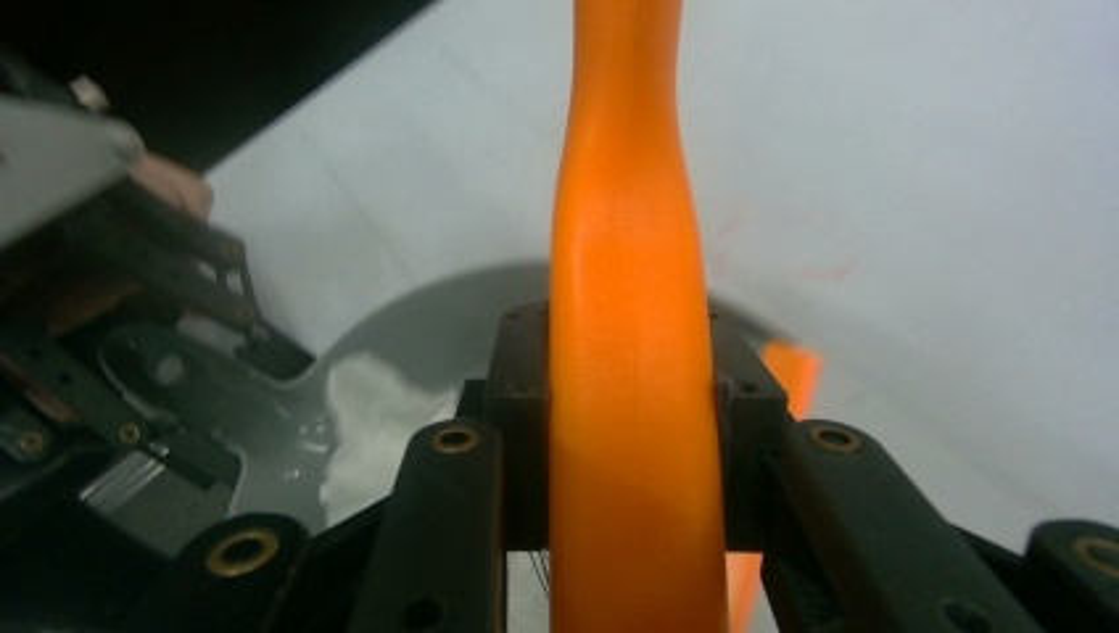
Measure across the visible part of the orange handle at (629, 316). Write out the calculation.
Real span ≈ 2.3 cm
Opposite edges: (552, 316), (705, 316)
Span in pixels = 705 - 552 = 153 px
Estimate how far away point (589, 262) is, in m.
0.09
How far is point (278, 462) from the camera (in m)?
0.20
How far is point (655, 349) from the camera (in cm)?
8.0
